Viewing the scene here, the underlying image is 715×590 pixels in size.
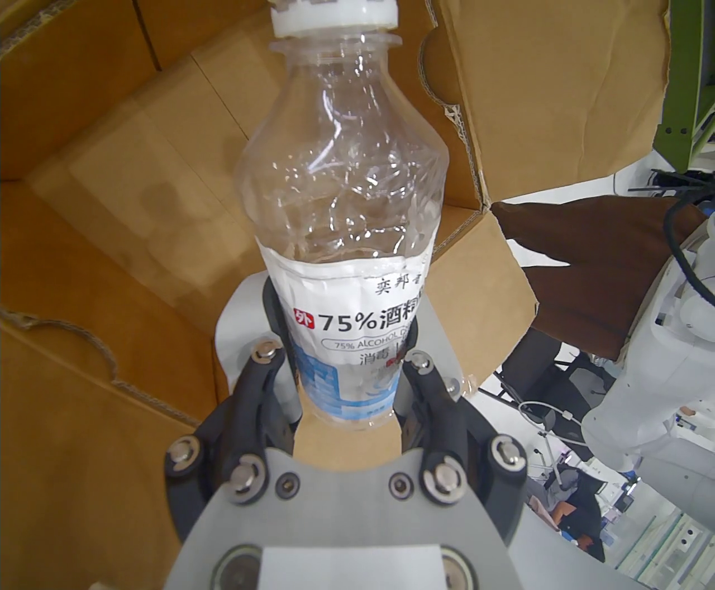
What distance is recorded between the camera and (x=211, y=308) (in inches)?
12.11

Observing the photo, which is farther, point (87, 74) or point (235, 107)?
point (235, 107)

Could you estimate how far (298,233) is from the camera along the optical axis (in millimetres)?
74

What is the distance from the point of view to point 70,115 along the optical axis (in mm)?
167

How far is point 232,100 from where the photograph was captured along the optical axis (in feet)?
0.80

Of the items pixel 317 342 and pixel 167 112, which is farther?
pixel 167 112

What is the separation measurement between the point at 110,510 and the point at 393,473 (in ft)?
0.45

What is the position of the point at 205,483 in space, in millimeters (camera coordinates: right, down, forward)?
(-35, 46, 64)

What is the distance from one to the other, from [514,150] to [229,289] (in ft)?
1.01

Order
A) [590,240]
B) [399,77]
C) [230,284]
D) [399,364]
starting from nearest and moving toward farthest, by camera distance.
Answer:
[399,364] < [399,77] < [230,284] < [590,240]

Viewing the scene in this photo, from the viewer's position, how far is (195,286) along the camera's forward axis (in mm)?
292

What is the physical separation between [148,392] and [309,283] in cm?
16.1

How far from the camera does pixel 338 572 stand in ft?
0.15

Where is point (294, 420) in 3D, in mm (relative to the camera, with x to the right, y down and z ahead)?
(-20, 45, 97)

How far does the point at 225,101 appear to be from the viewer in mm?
241

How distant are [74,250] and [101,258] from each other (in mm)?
28

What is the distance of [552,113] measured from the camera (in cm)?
17.3

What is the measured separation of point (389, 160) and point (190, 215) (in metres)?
0.27

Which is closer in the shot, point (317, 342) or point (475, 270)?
point (317, 342)

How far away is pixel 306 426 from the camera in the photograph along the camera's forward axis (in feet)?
0.70

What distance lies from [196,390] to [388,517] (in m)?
0.21

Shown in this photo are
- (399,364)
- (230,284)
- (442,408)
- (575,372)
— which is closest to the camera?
(442,408)

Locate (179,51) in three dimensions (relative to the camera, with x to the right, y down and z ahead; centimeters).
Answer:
(-13.6, -19.8, 19.9)
